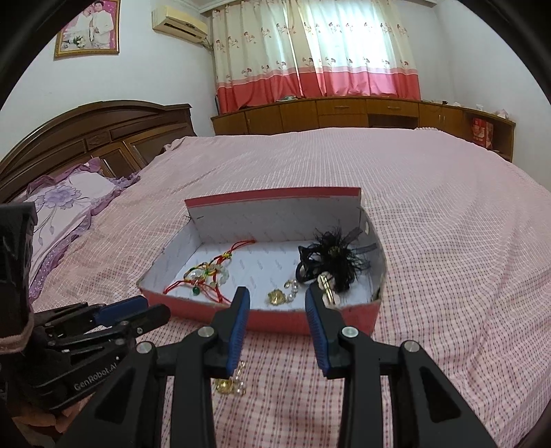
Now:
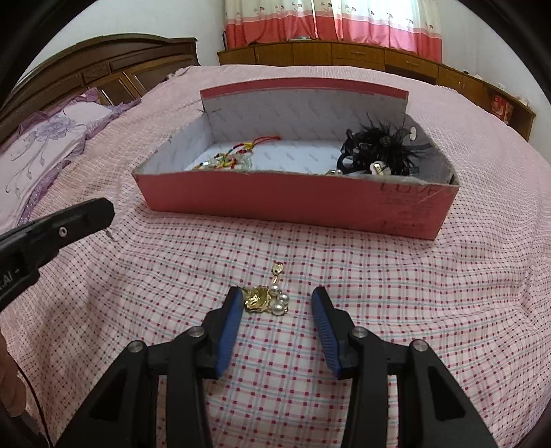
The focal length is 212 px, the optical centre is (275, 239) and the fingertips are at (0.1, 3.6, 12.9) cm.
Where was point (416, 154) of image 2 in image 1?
[360, 259]
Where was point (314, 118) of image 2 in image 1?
[281, 222]
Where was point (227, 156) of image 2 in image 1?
[210, 266]
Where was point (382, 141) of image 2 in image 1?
[330, 252]
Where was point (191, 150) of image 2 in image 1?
[182, 255]
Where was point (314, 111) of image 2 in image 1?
[280, 216]
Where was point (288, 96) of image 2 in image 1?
[256, 206]
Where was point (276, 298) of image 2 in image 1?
[237, 384]
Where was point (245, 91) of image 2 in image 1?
[221, 202]
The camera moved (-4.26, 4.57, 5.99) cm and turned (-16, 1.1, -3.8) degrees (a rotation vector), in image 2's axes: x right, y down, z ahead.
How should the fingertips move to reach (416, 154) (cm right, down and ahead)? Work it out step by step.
Same point in image 1: (360, 259)
Lens distortion: too large to triangulate
Estimated depth ~ 15.4 cm
Right of the camera ~ 13.1 cm
Down from the camera ~ -7.9 cm
From the fingertips = (right, down, depth) - fingertips = (13.1, -7.9, 15.4) - (0.1, 3.6, 12.9) = (13.0, -11.5, 2.5) cm
Between the fingers? no
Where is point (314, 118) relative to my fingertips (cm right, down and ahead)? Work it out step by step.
Same point in image 1: (281, 222)
Lens distortion: too large to triangulate
Estimated depth ~ 23.4 cm
Right of the camera ~ 5.0 cm
Down from the camera ~ -15.3 cm
From the fingertips = (right, down, depth) - fingertips = (5.0, -15.3, 23.4) - (0.1, 3.6, 12.9) = (4.9, -18.9, 10.5) cm
Between the fingers? no
